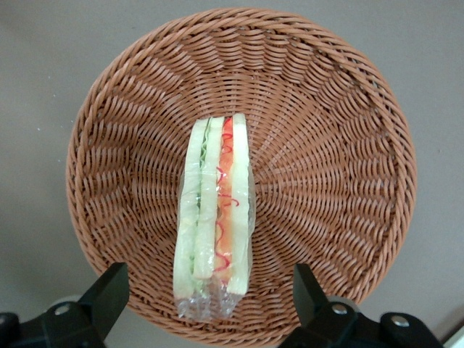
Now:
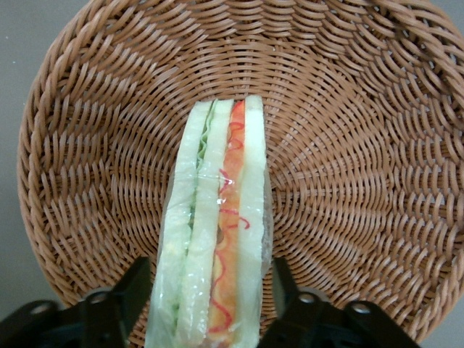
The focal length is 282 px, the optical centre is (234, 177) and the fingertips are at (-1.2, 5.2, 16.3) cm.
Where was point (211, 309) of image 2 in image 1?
[216, 257]
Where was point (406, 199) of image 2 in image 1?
[359, 185]
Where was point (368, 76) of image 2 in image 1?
[322, 95]
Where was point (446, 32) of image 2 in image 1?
[367, 67]
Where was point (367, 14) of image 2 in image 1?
[314, 55]
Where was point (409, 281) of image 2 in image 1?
[364, 246]
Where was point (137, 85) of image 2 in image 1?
[151, 109]
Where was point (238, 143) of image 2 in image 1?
[228, 148]
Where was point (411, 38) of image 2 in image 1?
[344, 70]
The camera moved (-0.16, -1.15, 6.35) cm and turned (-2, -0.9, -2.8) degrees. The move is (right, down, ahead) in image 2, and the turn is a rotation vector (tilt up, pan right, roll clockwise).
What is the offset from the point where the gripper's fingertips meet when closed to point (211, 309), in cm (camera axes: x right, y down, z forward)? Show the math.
Same point in image 1: (216, 257)
Lens distortion: small
Corrected for the turn = (216, 257) rotated by (2, 0.9, 2.8) degrees = (217, 246)
Parallax in y = 246 - 309 = -63 px
Pixels from centre = 246 - 177 = 69 px
Depth = (focal length · move down - pixels from centre · move ahead) / parallax = (282 · (-1.15) - 69 · 6.35) / (-63) = (-324.3 - 438.15) / (-63) = -762.45 / (-63) = 12.1 cm
Right of the camera = (x - centre x) · depth / focal length = (211 - 234) · 12.1 / 282 = -1.0 cm
Down from the camera = (y - centre y) · depth / focal length = (309 - 177) · 12.1 / 282 = 5.7 cm
From the fingertips = (right, down, depth) - fingertips = (-1.0, 5.7, 12.1) - (-1.2, 5.2, 16.3) = (0.2, 0.5, -4.2) cm
If I closed now, would that point be between the fingertips? maybe
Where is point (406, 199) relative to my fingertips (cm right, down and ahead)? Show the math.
Same point in image 1: (359, 185)
Lens distortion: small
Corrected for the turn = (359, 185) rotated by (2, 0.9, 2.8) degrees = (364, 181)
Parallax in x = 364 - 406 = -42 px
Pixels from centre = 364 - 234 = 130 px
Depth = (focal length · move right - pixels from centre · move ahead) / parallax = (282 · (-0.16) - 130 · 6.35) / (-42) = (-45.12 - 825.5) / (-42) = -870.62 / (-42) = 20.7 cm
Right of the camera ≈ 12.8 cm
Down from the camera ≈ 1.6 cm
From the fingertips = (right, down, depth) - fingertips = (12.8, 1.6, 20.7) - (-1.2, 5.2, 16.3) = (14.0, -3.6, 4.4) cm
If I closed now, would that point be between the fingertips? no
